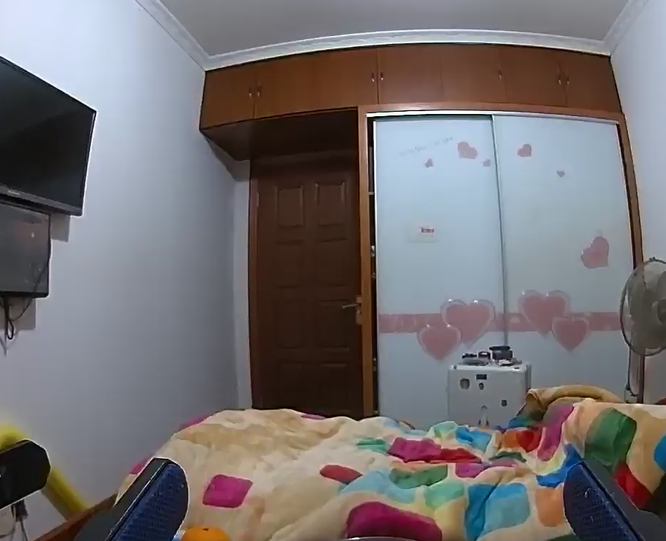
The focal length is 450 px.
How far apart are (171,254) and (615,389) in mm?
2492

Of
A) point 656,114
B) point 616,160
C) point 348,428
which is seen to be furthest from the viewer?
point 616,160

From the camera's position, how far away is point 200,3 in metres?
2.062

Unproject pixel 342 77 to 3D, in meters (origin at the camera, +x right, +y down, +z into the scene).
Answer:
(0.034, -1.153, 2.486)

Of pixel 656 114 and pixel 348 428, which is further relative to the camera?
pixel 656 114

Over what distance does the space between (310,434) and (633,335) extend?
139.2 centimetres

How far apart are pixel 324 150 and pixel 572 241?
176.0 cm

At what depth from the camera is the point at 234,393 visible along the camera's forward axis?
296.8 centimetres

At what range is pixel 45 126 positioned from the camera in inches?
50.39

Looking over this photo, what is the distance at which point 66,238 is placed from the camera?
1.517 metres

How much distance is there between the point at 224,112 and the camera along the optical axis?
2.629 metres

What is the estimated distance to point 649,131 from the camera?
1831 mm

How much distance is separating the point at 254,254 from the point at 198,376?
100.7 cm

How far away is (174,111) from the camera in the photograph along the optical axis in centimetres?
234.4

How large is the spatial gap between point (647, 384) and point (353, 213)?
210.6 centimetres

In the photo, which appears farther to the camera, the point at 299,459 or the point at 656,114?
the point at 656,114

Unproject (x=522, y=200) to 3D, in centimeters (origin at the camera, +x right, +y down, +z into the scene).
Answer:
(99.2, -39.8, 222.2)

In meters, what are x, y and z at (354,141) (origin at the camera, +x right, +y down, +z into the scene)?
(0.132, -0.876, 2.925)

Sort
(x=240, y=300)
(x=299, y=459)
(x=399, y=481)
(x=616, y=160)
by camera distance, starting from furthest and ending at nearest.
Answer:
1. (x=240, y=300)
2. (x=616, y=160)
3. (x=299, y=459)
4. (x=399, y=481)

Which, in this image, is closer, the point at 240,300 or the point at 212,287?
the point at 212,287

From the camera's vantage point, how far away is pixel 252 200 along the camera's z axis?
10.525 feet

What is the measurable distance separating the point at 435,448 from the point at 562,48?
2.440 metres

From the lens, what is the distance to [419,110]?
2.370 m
